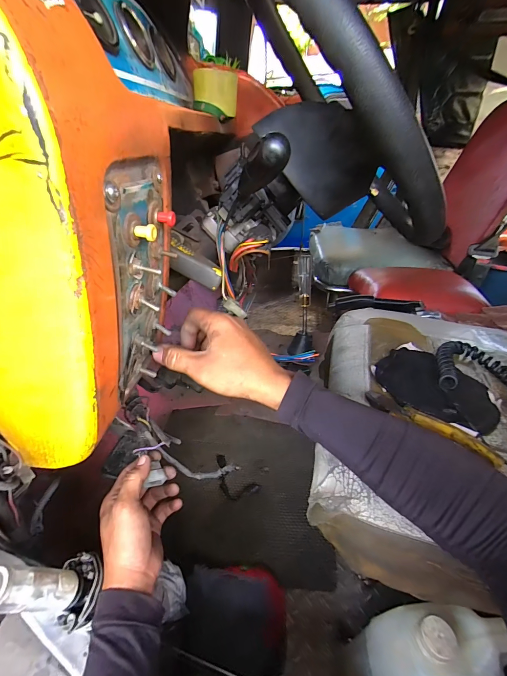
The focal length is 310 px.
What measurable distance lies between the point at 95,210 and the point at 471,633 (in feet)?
1.622

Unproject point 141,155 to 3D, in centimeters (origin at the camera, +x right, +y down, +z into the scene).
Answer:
(-8.6, -14.1, 23.9)

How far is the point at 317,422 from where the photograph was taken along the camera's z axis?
0.290 meters

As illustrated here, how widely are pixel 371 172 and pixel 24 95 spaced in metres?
0.285

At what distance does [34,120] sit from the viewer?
0.473 ft

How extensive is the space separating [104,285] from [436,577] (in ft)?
1.309

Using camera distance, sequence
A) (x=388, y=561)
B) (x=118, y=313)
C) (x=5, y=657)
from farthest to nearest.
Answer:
(x=5, y=657) > (x=388, y=561) > (x=118, y=313)

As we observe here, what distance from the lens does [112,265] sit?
226mm

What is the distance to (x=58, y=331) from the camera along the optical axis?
0.685 feet

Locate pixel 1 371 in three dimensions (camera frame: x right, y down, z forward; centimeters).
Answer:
(-19.5, 2.6, 24.0)

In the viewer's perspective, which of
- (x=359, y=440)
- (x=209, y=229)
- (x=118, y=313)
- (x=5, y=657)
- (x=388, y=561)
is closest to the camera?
(x=118, y=313)

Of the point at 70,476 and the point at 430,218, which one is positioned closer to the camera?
the point at 430,218

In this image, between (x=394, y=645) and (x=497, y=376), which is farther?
(x=497, y=376)

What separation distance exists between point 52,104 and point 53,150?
0.76 inches

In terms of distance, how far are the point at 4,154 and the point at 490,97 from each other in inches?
73.54

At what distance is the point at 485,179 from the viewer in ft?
3.343

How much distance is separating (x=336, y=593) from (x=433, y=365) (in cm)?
42.1

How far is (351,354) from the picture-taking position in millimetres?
546

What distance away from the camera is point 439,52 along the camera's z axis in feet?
3.834

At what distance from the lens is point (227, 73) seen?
1.459 feet

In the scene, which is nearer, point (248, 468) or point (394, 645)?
point (394, 645)

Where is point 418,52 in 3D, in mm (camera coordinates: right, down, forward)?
(651, -1124, 1218)

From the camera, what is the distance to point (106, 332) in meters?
0.236
